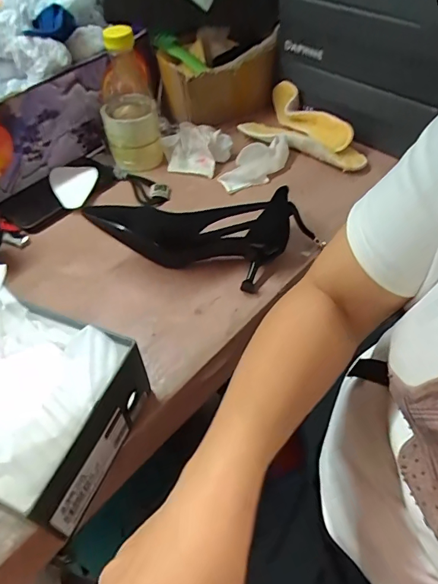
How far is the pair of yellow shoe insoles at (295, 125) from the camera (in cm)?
71.9
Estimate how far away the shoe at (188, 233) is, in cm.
51.8
